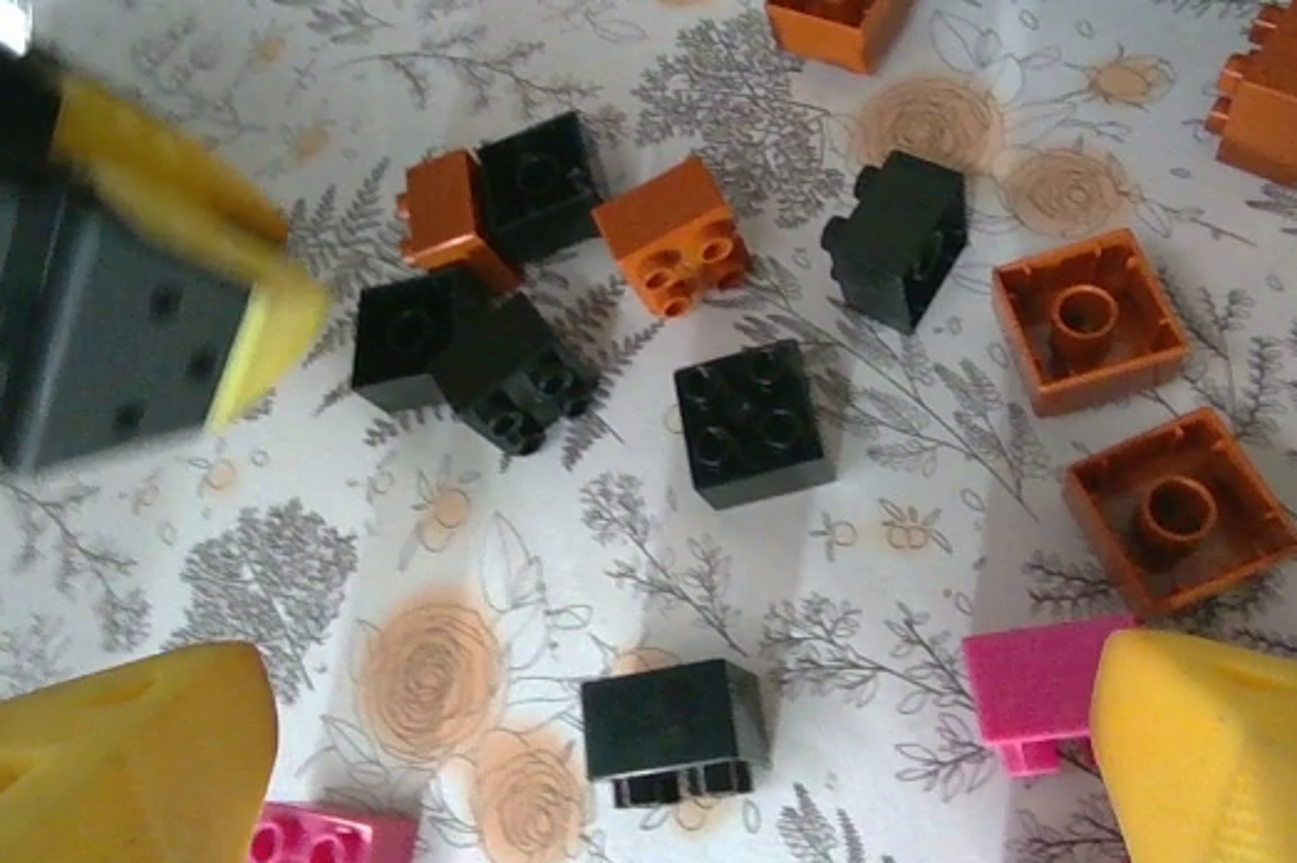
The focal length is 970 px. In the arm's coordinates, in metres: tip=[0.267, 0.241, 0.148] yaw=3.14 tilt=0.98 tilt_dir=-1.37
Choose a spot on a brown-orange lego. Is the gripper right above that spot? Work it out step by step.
Brown-orange lego: pixel (1285, 92)
Where the gripper would land: (857, 775)
Offset right in the picture ≈ 0.113 m
Offset up in the picture ≈ 0.129 m
Picture right, in the arm's axes = (cos(yaw), sin(yaw)) = (cos(3.14), sin(3.14)) = (-1.000, 0.002)
Picture up, in the arm's axes = (-sin(yaw), cos(yaw)) = (-0.002, -1.000)
Move = offset right * picture right + offset up * picture up = 0.113 * (-1.000, 0.002) + 0.129 * (-0.002, -1.000) = (-0.113, -0.129) m
Goal = tip + move = (0.267, 0.241) + (-0.113, -0.129) = (0.154, 0.112) m
Length of the move = sqrt((-0.113)^2 + (-0.129)^2) = 0.171 m
Lined up (within 0.02 m)? 0.171 >= 0.02, so no
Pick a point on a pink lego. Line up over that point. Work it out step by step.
Pink lego: pixel (1030, 675)
Where the gripper would land: (857, 775)
Offset right in the picture ≈ 0.037 m
Offset up in the picture ≈ 0.013 m
Picture right, in the arm's axes = (cos(yaw), sin(yaw)) = (cos(3.14), sin(3.14)) = (-1.000, 0.002)
Picture up, in the arm's axes = (-sin(yaw), cos(yaw)) = (-0.002, -1.000)
Move = offset right * picture right + offset up * picture up = 0.037 * (-1.000, 0.002) + 0.013 * (-0.002, -1.000) = (-0.037, -0.013) m
Goal = tip + move = (0.267, 0.241) + (-0.037, -0.013) = (0.230, 0.228) m
Length of the move = sqrt((-0.037)^2 + (-0.013)^2) = 0.039 m
Lined up already (within 0.02 m)? 0.039 >= 0.02, so no
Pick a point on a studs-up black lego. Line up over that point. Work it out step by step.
Studs-up black lego: pixel (898, 244)
Where the gripper would land: (857, 775)
Offset right in the picture ≈ 0.026 m
Offset up in the picture ≈ 0.108 m
Picture right, in the arm's axes = (cos(yaw), sin(yaw)) = (cos(3.14), sin(3.14)) = (-1.000, 0.002)
Picture up, in the arm's axes = (-sin(yaw), cos(yaw)) = (-0.002, -1.000)
Move = offset right * picture right + offset up * picture up = 0.026 * (-1.000, 0.002) + 0.108 * (-0.002, -1.000) = (-0.026, -0.108) m
Goal = tip + move = (0.267, 0.241) + (-0.026, -0.108) = (0.241, 0.133) m
Length of the move = sqrt((-0.026)^2 + (-0.108)^2) = 0.111 m
Lined up already (within 0.02 m)? 0.111 >= 0.02, so no
